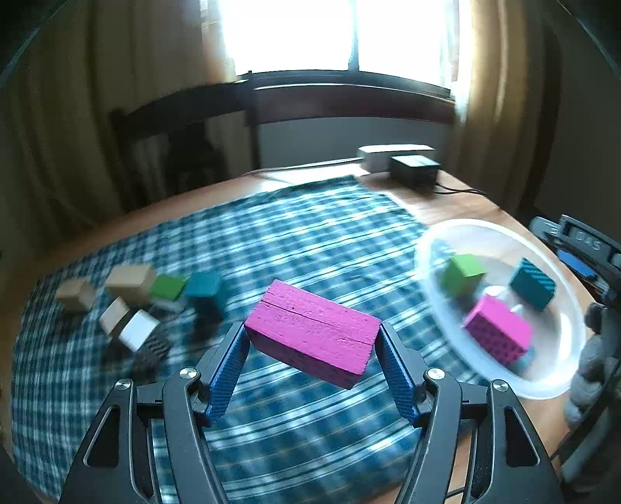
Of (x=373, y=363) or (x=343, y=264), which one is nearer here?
(x=373, y=363)

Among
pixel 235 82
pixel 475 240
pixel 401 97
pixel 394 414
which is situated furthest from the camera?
pixel 401 97

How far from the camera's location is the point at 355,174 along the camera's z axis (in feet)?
1.336

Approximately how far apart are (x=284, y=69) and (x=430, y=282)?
0.817 meters

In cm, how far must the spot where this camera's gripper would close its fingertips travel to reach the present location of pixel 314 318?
2.3

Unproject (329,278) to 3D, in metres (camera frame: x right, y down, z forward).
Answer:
(0.018, 0.015, 0.224)

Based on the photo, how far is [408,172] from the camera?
0.362m

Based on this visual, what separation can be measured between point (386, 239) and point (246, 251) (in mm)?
159

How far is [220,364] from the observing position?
8.0 centimetres

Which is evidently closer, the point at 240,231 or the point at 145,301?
the point at 145,301

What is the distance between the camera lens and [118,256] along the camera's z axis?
0.259 m

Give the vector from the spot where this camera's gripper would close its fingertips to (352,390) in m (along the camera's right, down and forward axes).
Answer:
(0.029, 0.053, 0.016)

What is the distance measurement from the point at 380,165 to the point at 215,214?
0.296 m

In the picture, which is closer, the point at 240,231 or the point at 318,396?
the point at 318,396

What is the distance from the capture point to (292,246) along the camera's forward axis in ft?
0.855

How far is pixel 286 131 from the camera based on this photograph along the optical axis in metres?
0.627

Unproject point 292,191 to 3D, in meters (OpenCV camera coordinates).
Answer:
(-0.027, -0.110, 0.354)

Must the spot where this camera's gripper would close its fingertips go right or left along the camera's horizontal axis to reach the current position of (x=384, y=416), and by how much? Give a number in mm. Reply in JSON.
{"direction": "right", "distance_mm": 49}

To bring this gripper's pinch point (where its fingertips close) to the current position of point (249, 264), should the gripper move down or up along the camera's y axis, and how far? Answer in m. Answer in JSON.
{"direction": "up", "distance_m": 0.033}

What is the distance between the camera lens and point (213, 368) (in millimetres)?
76

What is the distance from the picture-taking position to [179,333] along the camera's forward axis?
18.0 centimetres

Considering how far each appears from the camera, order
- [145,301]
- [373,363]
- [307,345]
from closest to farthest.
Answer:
[307,345] < [373,363] < [145,301]

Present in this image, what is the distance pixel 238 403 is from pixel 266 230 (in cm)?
20.0

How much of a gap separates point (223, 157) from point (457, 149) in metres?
0.891

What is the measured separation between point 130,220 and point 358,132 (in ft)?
2.307

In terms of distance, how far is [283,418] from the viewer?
0.133m

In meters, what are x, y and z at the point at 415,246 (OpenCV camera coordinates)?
(0.121, -0.019, 0.257)
